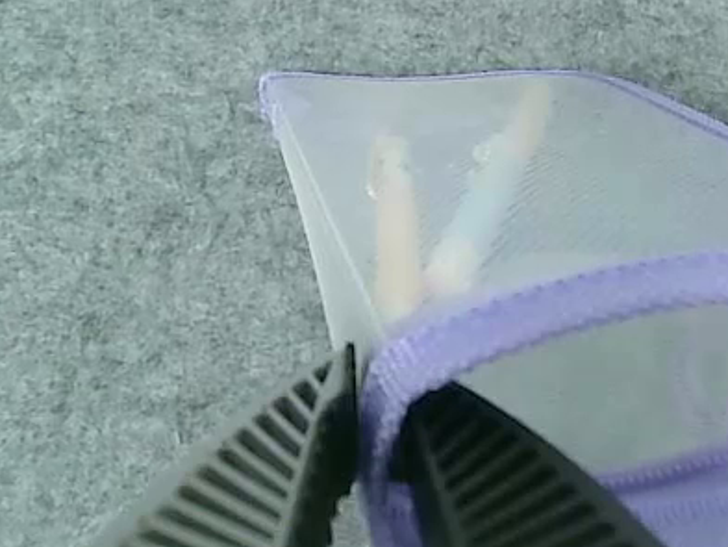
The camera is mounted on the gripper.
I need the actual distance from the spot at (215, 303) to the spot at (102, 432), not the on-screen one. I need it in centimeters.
Roughly 5.5 cm in a straight line.
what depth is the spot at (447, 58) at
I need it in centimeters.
That's 31.5 cm.
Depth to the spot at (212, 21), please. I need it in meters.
It's roughly 0.311 m from the lens.
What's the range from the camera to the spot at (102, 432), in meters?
I'd estimate 0.284 m.
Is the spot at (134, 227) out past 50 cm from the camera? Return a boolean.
false
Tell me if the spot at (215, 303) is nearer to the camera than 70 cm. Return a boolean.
true
